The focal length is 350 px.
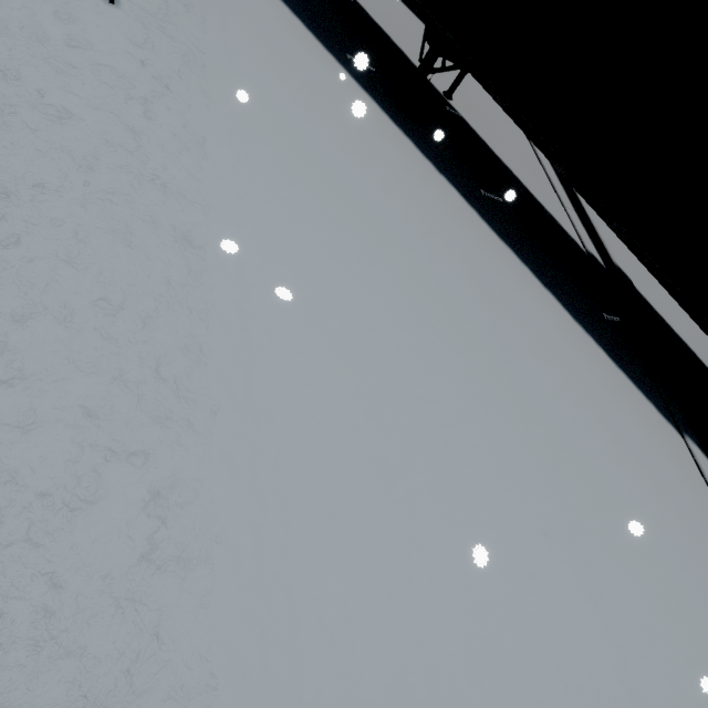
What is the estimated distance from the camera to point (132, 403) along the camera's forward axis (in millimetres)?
2547

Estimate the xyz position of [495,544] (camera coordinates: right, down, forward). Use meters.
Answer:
(1.45, 1.97, 3.65)

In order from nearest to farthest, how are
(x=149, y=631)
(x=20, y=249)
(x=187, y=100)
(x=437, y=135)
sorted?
(x=149, y=631)
(x=20, y=249)
(x=187, y=100)
(x=437, y=135)

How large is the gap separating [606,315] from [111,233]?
857 cm

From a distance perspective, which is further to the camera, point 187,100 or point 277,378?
point 187,100

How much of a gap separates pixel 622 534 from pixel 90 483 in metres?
6.00

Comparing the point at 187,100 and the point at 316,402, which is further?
the point at 187,100

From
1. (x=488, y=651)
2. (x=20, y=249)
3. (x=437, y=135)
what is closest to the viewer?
(x=20, y=249)

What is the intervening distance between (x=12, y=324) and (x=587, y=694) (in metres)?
5.90

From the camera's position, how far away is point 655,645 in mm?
4164

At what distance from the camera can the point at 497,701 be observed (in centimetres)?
300

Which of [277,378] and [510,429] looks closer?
[277,378]

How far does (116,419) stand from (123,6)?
198 inches

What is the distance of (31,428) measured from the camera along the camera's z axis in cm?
221

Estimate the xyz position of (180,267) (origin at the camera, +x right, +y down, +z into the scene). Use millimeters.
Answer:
(-1561, -783, 3191)

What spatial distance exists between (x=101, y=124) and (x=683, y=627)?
8.79m

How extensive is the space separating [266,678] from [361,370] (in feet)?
8.31

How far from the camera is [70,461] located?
2238 millimetres

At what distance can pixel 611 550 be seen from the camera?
4.48m

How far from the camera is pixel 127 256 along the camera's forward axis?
2963 mm

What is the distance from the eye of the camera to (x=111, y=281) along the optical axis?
282cm

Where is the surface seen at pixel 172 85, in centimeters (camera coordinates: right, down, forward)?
(-208, -307, 405)

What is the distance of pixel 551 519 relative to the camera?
4.20 metres
